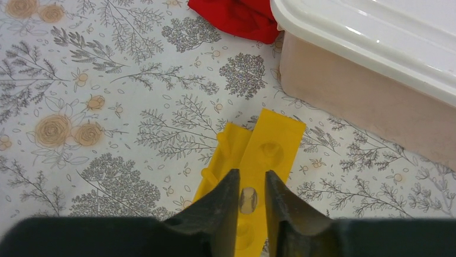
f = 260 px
<question>Would turning the camera left swing it away from or toward the floral-print table cover at column 128, row 80?</question>
<answer>Toward.</answer>
<question>Would telling the robot to swing its gripper leftward in the camera frame send it away from it or toward it, with respect to the lid at column 427, row 41?</question>
<answer>Away from it.</answer>
